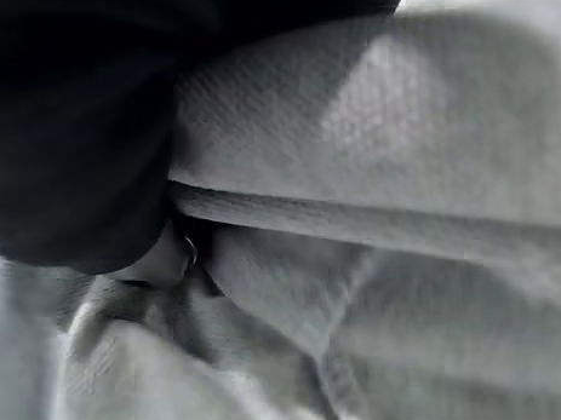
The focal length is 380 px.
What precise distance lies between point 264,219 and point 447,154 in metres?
0.033

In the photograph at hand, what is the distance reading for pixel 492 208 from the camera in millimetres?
72

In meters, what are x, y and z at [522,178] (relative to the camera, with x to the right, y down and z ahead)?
(0.041, -0.005, 0.071)

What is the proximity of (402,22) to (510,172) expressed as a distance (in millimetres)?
32

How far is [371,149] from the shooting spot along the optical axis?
68 mm

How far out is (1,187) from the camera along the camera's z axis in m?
0.063

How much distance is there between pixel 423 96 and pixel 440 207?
0.065ft

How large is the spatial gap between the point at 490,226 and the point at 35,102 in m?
0.081

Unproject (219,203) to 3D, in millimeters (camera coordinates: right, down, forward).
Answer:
(-11, -1, 71)

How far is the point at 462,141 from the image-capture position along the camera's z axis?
0.070m

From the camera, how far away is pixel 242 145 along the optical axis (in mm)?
65

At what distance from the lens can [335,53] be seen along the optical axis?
6.5 centimetres

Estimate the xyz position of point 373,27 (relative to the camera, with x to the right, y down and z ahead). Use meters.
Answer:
(0.015, -0.031, 0.066)

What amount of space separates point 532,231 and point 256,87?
2.30 inches

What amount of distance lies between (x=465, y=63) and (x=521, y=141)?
0.016 meters

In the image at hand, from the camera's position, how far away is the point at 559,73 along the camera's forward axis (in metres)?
0.069

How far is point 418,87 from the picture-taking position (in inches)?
2.67

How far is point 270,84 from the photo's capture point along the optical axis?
0.064 m
